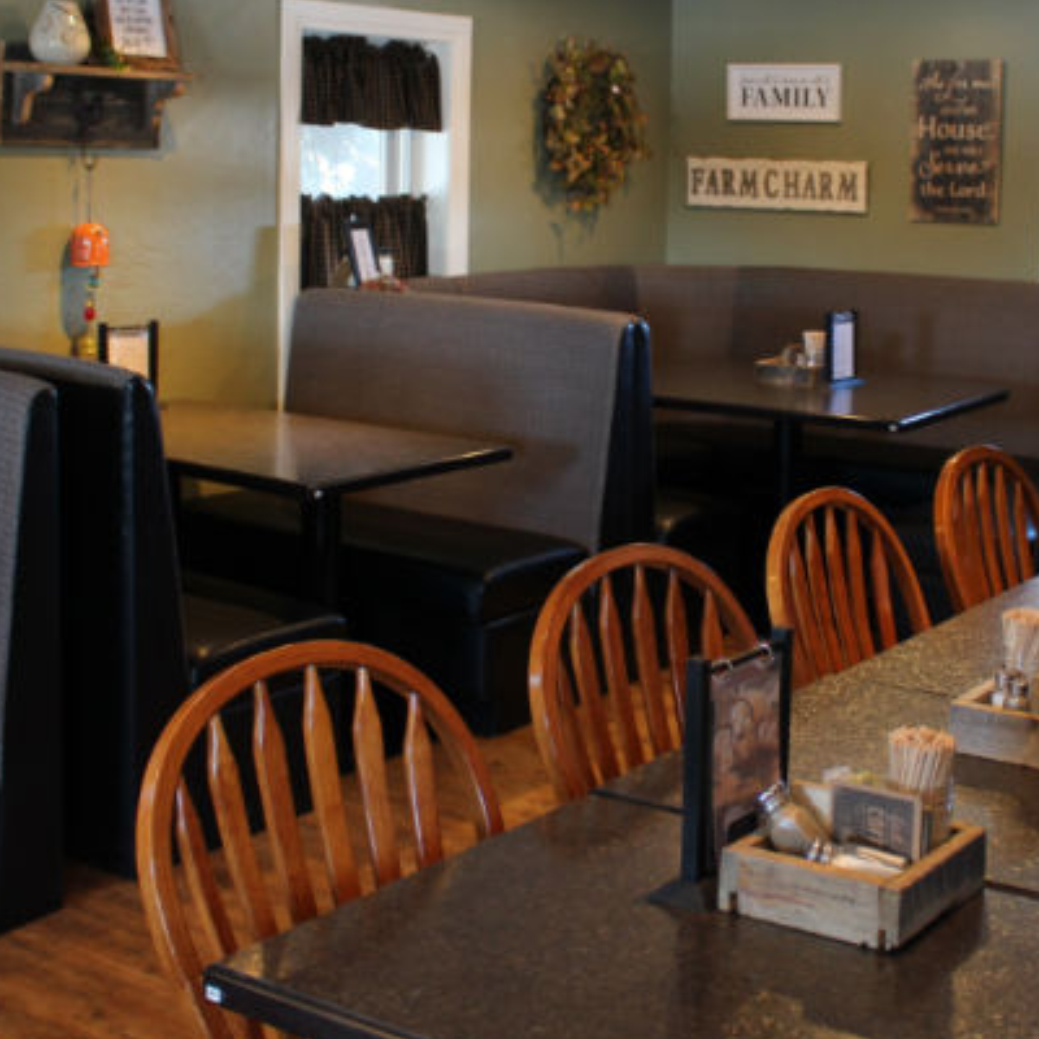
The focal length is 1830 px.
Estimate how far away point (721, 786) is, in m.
1.719
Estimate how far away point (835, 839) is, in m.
1.662
